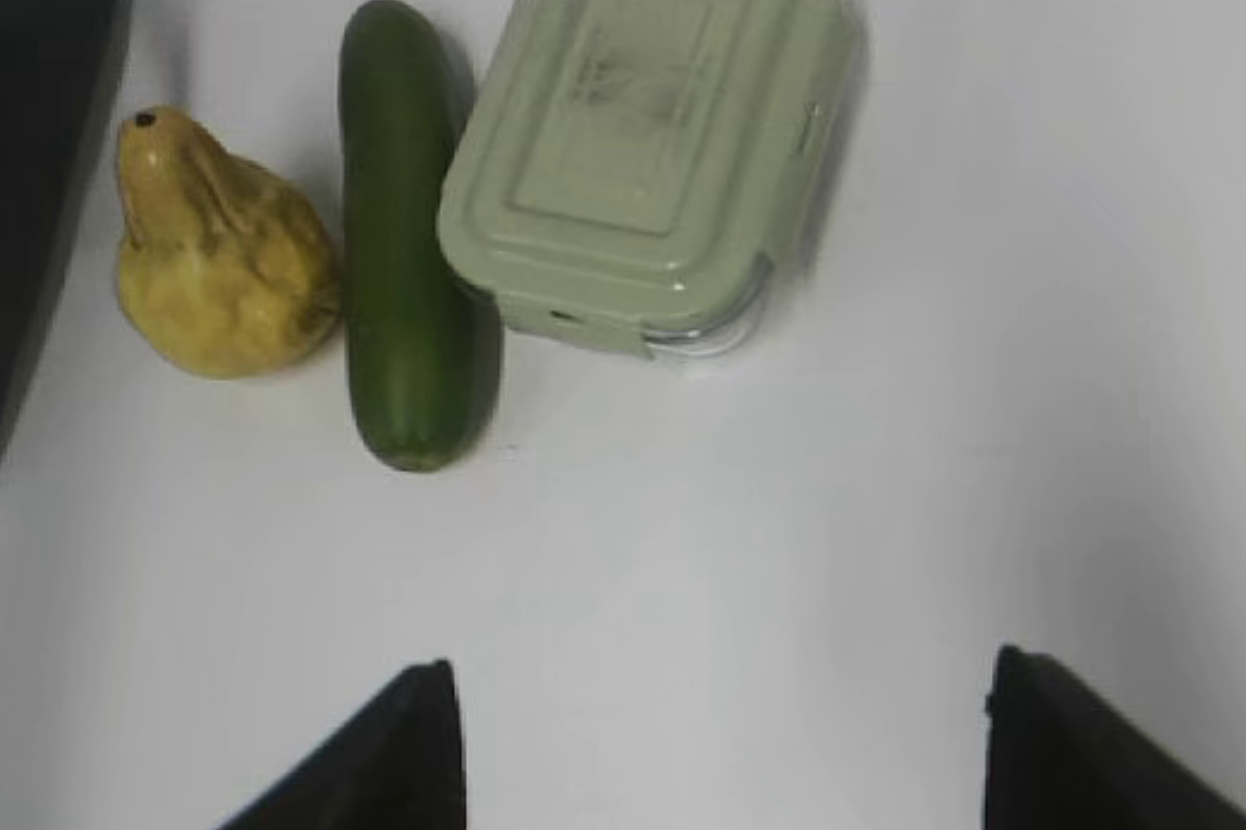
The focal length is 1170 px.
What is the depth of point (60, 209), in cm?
43.6
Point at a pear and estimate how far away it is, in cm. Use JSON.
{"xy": [226, 264], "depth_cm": 35.6}
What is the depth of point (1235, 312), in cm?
35.3
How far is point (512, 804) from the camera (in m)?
0.35
